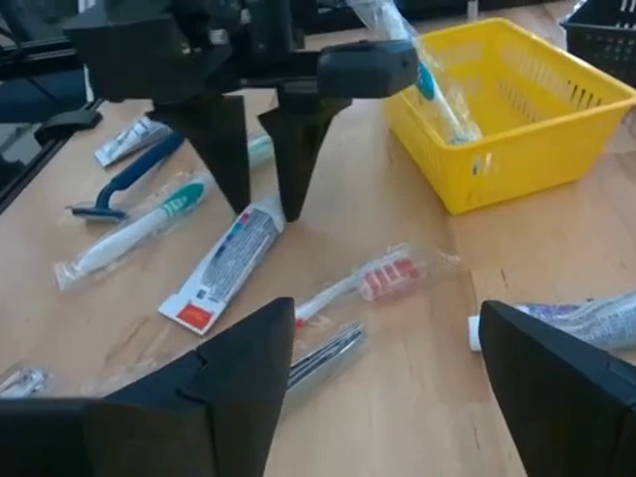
Operator: Which lies at a shorter distance from the camera: the tube located at column 224, row 263 or the wrapped toothbrush located at column 432, row 86? Answer in a sentence.
Robot: In this photo, of the tube located at column 224, row 263 and the wrapped toothbrush located at column 432, row 86, the one closer to the camera is the tube.
Operator: The tube located at column 224, row 263 — how long is it? Roughly is fine. Answer in a sentence.
Robot: The longest visible dimension of the tube located at column 224, row 263 is 0.09m.
